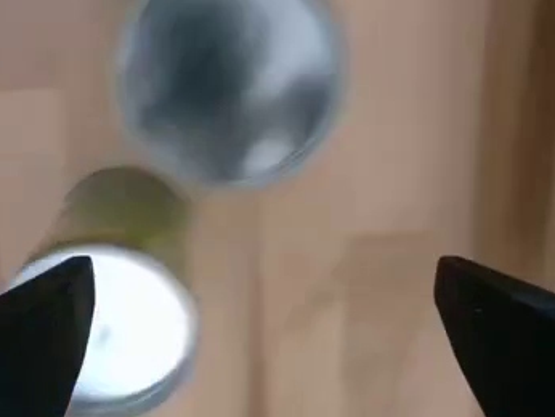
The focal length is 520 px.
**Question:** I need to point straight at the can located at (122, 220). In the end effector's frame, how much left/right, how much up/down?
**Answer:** left 4.9cm and down 2.4cm

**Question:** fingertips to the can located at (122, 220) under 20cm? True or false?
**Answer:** true

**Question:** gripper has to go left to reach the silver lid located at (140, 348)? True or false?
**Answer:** true

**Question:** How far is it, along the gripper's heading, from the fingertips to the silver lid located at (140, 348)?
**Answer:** 4.6cm

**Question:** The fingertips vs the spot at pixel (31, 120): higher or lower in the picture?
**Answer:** lower

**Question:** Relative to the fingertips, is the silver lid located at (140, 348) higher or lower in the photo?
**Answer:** lower

